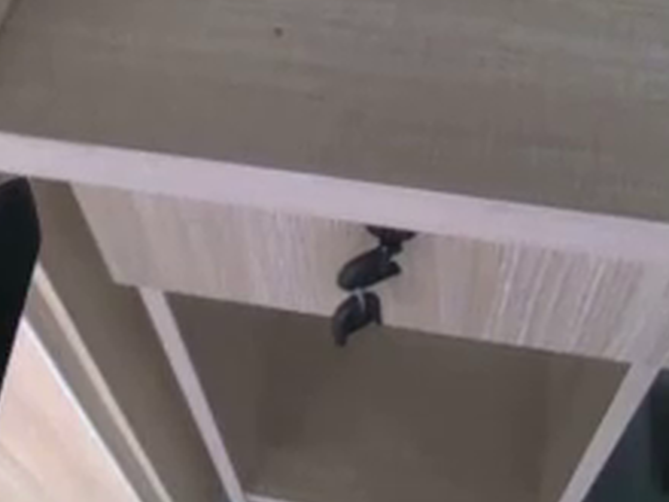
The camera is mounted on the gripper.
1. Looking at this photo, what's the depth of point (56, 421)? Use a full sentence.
Looking through the camera, point (56, 421) is about 0.608 m away.
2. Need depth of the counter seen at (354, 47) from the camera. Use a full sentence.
The distance from the camera to the counter seen at (354, 47) is 0.395 m.
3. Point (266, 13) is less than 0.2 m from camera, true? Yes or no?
No
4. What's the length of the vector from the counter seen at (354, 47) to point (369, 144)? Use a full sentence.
The distance separating the counter seen at (354, 47) and point (369, 144) is roughly 0.048 m.
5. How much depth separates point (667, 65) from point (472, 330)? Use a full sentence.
Along the optical axis, point (472, 330) is offset behind point (667, 65) by 0.085 m.
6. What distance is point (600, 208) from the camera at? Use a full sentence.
Point (600, 208) lies at roughly 0.355 m from the camera.
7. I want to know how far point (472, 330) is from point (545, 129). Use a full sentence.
Between point (472, 330) and point (545, 129), the distance is 0.131 m.
